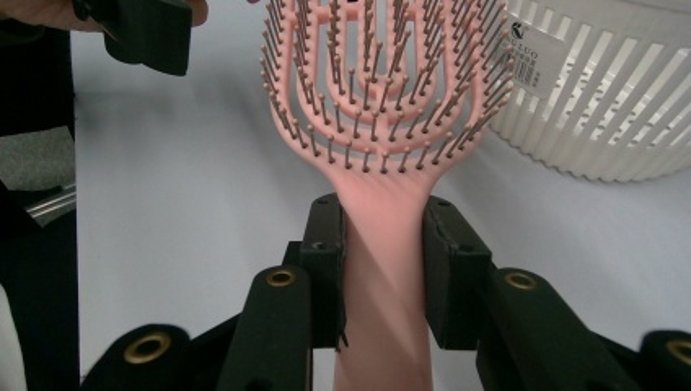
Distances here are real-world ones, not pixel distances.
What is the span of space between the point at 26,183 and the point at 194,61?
4.097 ft

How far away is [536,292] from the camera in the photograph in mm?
64

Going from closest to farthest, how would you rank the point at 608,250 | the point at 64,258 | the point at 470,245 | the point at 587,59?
1. the point at 470,245
2. the point at 587,59
3. the point at 608,250
4. the point at 64,258

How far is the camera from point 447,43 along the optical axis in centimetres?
8.9

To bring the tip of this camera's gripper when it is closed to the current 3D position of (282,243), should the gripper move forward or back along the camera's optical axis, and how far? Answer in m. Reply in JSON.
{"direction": "forward", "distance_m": 0.080}

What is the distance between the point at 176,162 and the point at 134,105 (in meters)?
0.084

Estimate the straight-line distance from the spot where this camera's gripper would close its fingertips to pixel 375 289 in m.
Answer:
0.032

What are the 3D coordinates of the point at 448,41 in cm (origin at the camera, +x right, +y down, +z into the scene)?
(2.6, -3.9, 8.9)

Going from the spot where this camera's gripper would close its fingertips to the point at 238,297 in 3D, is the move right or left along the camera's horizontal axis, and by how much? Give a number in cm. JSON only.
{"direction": "left", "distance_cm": 6.2}

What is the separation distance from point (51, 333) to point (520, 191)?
0.329 metres

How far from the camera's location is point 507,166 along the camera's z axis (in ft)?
0.665

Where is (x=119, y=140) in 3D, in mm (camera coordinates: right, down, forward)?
(-164, -40, 257)

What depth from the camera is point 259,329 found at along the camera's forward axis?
0.055m

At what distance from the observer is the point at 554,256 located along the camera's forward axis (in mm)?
170

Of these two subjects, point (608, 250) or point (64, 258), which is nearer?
point (608, 250)

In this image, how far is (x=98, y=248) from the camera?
20.5 centimetres

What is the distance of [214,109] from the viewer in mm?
263

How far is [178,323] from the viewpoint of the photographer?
173 mm

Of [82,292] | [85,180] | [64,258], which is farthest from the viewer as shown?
[64,258]

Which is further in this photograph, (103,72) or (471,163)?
(103,72)

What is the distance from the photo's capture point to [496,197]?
0.192m

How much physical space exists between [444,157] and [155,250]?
0.578 ft

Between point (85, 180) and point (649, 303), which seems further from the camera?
point (85, 180)

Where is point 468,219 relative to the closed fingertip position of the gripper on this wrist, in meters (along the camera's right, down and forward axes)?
(0.056, 0.006, 0.074)

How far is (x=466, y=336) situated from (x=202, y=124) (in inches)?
9.32

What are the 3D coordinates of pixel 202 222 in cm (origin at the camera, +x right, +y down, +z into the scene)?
(-8.3, 1.6, 20.7)
